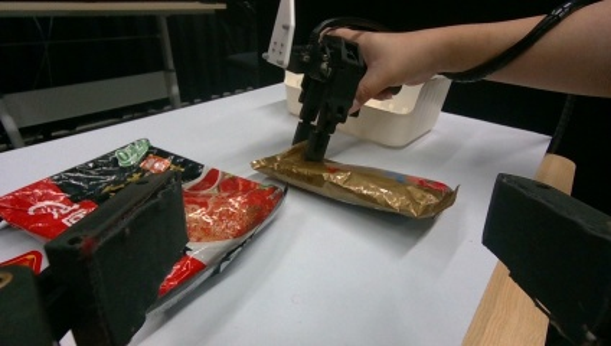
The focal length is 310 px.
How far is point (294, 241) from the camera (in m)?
0.263
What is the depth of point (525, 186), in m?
0.081
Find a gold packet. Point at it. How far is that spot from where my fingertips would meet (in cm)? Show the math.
Where the fingertips would meet: pixel (332, 194), depth ≈ 11.4 cm
Gold packet: pixel (372, 188), depth ≈ 28.6 cm
Forward = object depth - fingertip depth = 28.6 - 11.4 = 17.2 cm
Right of the fingertips ≈ 5.1 cm
Down from the fingertips ≈ 0.6 cm
Total distance = √(forward² + right² + down²) = √(17.2² + 5.1² + 0.6²) = 18.0 cm
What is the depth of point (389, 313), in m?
0.206
